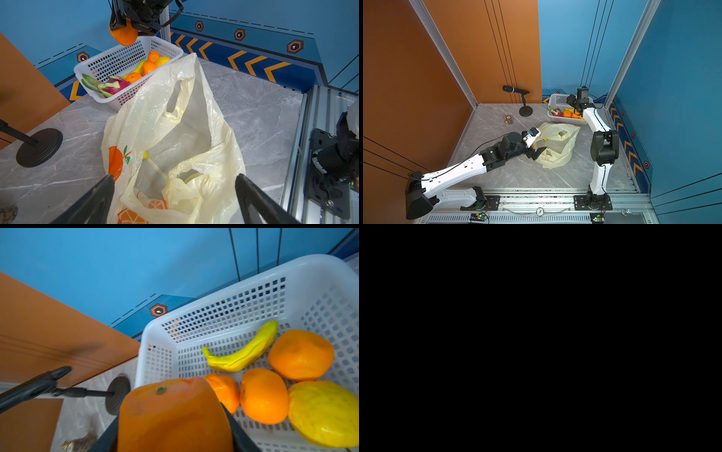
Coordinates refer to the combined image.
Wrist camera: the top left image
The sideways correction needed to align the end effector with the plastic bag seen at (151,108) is 4.2 centimetres to the left.
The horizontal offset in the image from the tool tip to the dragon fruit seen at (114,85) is 17.7 centimetres to the left.
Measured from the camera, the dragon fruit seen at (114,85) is 37.8 centimetres away.
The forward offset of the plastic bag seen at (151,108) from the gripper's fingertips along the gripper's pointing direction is 15.2 centimetres.
